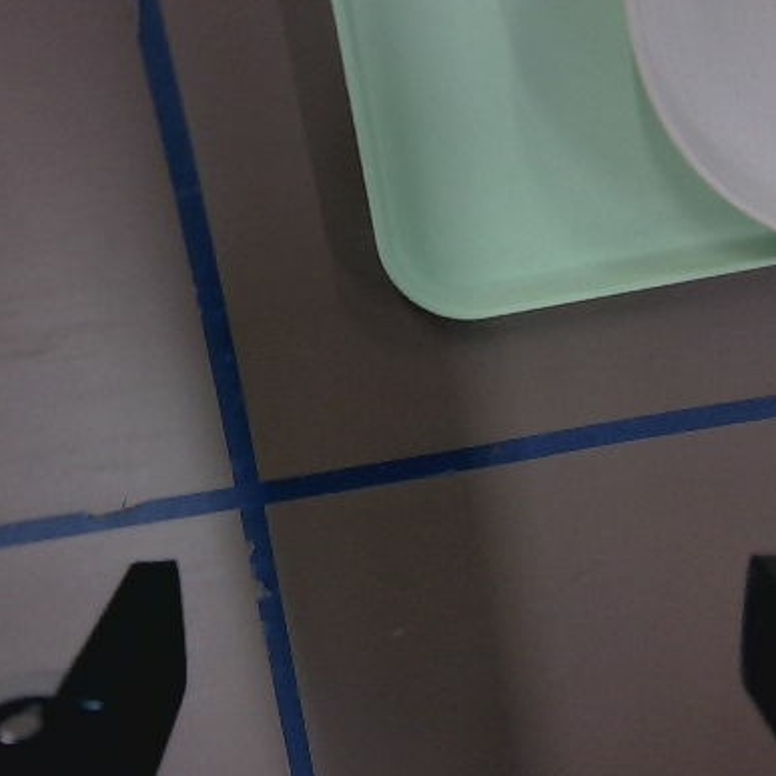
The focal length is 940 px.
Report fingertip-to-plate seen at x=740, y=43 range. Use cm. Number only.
26.3
